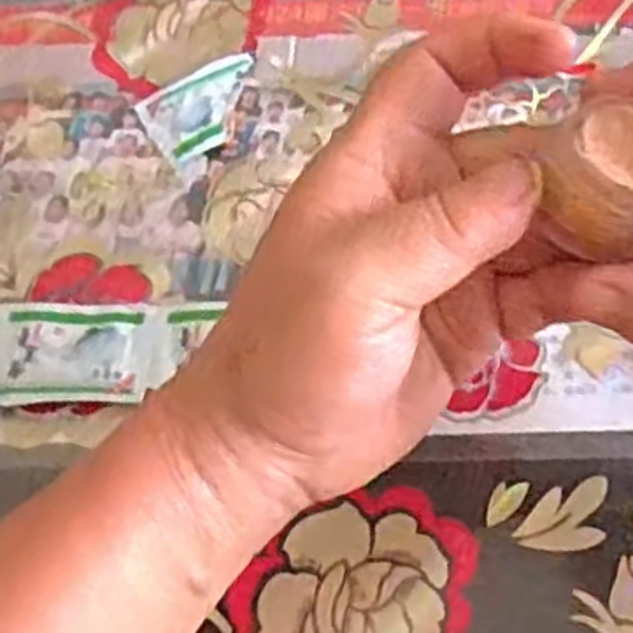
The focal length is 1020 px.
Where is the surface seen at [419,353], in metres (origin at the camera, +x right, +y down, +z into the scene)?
(0.027, 0.009, 0.263)

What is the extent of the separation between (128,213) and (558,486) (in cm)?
18.8

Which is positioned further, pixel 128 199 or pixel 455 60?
pixel 128 199

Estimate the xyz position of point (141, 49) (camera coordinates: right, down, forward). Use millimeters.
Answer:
(-71, -110, 431)

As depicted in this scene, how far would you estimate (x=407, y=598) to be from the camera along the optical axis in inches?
11.96

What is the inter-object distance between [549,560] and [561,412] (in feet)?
0.158

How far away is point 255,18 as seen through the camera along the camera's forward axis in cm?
43.2

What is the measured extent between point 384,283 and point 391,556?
0.388 ft

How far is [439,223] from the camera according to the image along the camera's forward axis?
0.228 meters

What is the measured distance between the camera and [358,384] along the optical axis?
0.233 metres

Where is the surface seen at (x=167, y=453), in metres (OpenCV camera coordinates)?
(-0.034, 0.032, 0.249)

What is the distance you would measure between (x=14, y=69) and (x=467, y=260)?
0.274 meters

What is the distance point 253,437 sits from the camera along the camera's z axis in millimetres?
242

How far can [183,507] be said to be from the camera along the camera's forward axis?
248 mm

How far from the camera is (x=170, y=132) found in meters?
0.405

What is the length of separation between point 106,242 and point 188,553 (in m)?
0.165

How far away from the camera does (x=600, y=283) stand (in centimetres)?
22.5

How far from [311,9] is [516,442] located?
21.3 cm

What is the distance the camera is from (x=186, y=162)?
399 millimetres
